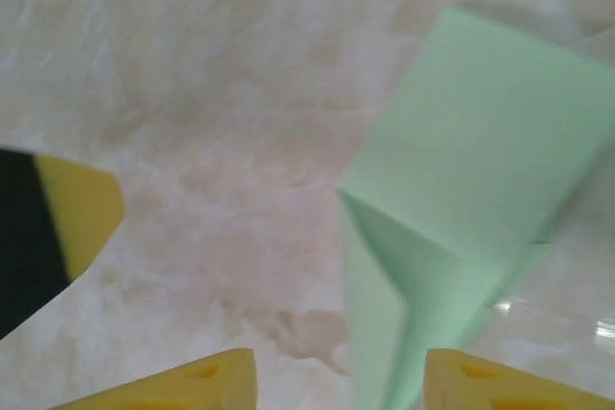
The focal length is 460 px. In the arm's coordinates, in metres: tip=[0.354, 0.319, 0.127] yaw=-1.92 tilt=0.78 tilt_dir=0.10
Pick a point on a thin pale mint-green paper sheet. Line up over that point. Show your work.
Thin pale mint-green paper sheet: at (499, 117)
Going straight down, the gripper lands at: (446, 335)
Offset right in the picture ≈ 0.030 m
Offset up in the picture ≈ 0.094 m
Picture right, in the arm's axes = (cos(yaw), sin(yaw)) = (cos(-1.92), sin(-1.92)) = (-0.342, -0.940)
Picture up, in the arm's axes = (-sin(yaw), cos(yaw)) = (0.940, -0.342)
Move = offset right × picture right + offset up × picture up = 0.030 × (-0.342, -0.940) + 0.094 × (0.940, -0.342) = (0.078, -0.060) m
Target = tip + move = (0.354, 0.319) + (0.078, -0.060) = (0.432, 0.259) m
Distance to move = √(0.078² + (-0.060)²) = 0.098 m
Lined up before the move (within 0.02 m)? 0.098 ≥ 0.02, so no
